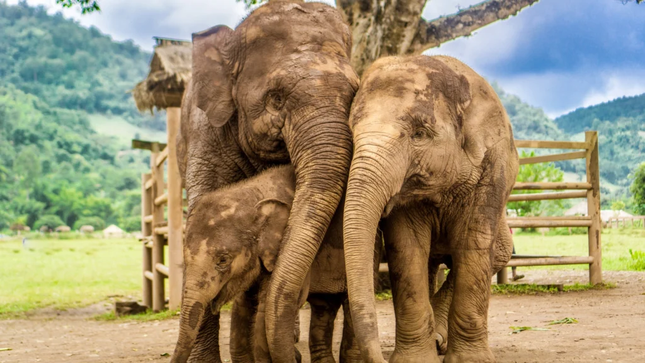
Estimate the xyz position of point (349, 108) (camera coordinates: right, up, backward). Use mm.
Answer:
(170, 461, -4262)

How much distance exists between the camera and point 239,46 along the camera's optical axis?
483 centimetres

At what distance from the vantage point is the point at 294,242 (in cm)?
395

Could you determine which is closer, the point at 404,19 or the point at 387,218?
the point at 387,218

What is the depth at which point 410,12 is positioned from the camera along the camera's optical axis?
31.6 ft

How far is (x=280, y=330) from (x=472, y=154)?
5.20ft

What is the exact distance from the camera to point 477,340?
14.3ft

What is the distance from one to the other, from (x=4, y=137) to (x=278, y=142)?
261 ft

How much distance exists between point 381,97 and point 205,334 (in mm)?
2415

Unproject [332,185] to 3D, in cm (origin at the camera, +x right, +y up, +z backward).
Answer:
(6, -2, -402)

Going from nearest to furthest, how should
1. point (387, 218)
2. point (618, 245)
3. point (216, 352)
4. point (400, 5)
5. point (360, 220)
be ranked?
point (360, 220), point (387, 218), point (216, 352), point (400, 5), point (618, 245)

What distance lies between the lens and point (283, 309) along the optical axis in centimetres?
392

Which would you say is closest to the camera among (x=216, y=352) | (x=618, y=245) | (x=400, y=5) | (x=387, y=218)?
(x=387, y=218)

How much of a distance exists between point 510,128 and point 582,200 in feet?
79.8

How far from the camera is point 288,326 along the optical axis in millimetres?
3967

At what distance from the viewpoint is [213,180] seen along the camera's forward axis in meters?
5.18

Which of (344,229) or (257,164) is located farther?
(257,164)

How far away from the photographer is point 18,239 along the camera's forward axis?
146 feet

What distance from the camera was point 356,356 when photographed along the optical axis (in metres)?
4.51

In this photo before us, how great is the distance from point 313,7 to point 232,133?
3.61 ft

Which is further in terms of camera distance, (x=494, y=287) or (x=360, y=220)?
(x=494, y=287)

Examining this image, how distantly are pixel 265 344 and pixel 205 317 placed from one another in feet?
3.75

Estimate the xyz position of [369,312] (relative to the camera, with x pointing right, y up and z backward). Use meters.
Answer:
(0.24, -0.68, -3.49)
